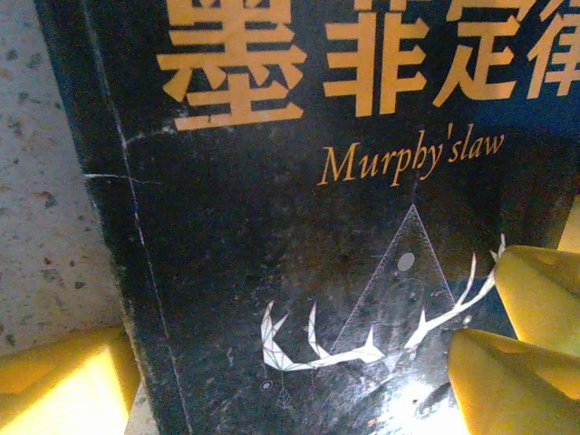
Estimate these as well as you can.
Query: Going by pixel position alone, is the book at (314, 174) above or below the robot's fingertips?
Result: Above.
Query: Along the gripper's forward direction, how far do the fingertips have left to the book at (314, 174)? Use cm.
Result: About 0.6 cm.
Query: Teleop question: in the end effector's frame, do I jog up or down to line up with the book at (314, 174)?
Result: Up.
